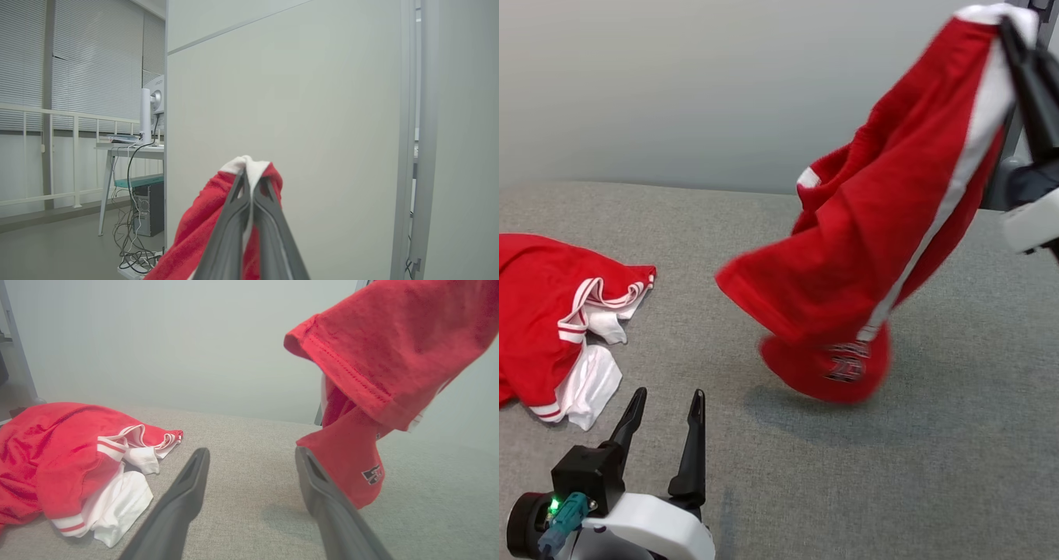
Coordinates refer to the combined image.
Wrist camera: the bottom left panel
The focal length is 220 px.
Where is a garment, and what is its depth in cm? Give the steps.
Pixel: (370, 389)
Edge pixels: (334, 306), (445, 388)
Size in the image = sqrt((445 - 334)^2 + (388 - 306)^2) = 138 px
True size ≈ 9.0 cm
Depth = focal length * true size / size in the image = 220 * 9.0 / 138 = 14.3 cm
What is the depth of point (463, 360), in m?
0.133
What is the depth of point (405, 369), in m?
0.140
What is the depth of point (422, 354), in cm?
13.9
